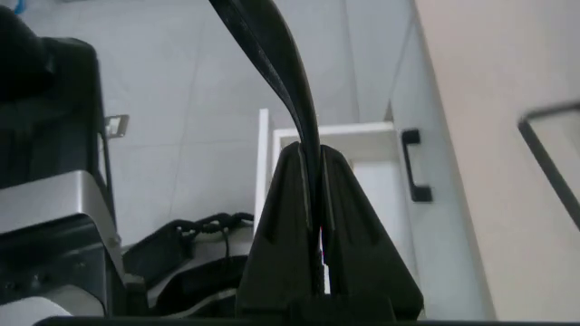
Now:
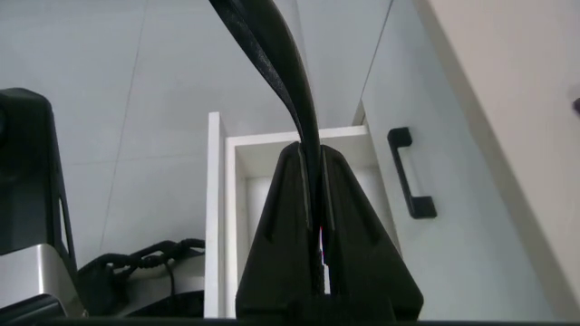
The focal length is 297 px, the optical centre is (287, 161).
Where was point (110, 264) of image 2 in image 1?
[179, 228]
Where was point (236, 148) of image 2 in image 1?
[282, 139]
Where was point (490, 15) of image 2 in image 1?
[474, 49]
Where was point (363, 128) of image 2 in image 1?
[391, 124]
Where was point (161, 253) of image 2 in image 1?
[218, 222]
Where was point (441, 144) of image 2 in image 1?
[436, 146]
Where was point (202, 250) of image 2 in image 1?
[251, 222]
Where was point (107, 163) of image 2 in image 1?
[174, 145]
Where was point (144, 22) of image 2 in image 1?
[204, 17]
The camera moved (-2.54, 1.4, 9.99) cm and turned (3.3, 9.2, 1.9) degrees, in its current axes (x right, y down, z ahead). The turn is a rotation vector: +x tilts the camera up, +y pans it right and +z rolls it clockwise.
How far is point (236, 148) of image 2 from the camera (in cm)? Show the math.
In image 1: (282, 139)
Lens distortion: small
Without the rotation = (282, 139) rotated by (-3.3, -9.2, -1.9) degrees = (233, 157)
Disparity in y = 157 - 148 = 9 px, too small to triangulate
Estimated depth: about 52.7 cm
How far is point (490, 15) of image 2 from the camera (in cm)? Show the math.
In image 1: (474, 49)
Lens distortion: small
Without the rotation = (474, 49) rotated by (-3.3, -9.2, -1.9) degrees = (407, 71)
Disparity in x = 407 - 490 = -83 px
Pixels from centre = 407 - 287 = 120 px
Depth = (focal length * move right - pixels from centre * move ahead) / disparity = (297 * (-2.54) - 120 * 9.99) / (-83) = (-754.38 - 1198.8) / (-83) = -1953.18 / (-83) = 23.5 cm
